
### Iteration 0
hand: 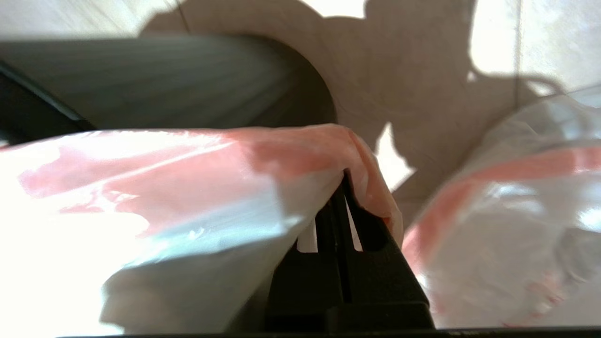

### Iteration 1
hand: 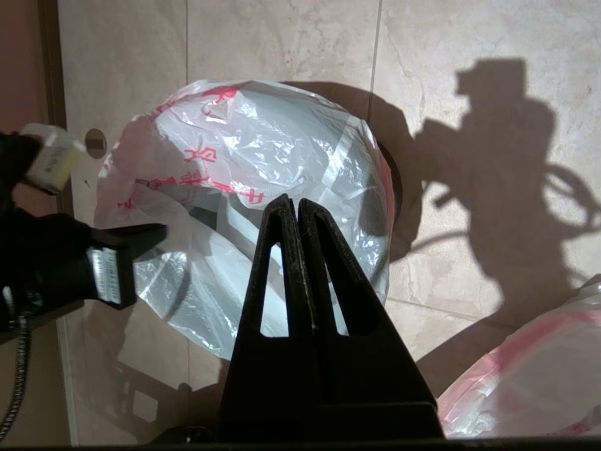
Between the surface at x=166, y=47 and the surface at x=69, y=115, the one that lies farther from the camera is the surface at x=69, y=115.
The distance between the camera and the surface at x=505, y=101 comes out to 19.8 inches.
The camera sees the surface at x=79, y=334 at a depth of 35.5 inches.
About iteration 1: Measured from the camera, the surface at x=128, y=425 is 35.1 inches away.
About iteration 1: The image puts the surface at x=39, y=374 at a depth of 35.1 inches.
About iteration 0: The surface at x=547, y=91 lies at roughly 10.0 inches from the camera.
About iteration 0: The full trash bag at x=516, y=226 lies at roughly 9.5 inches from the camera.
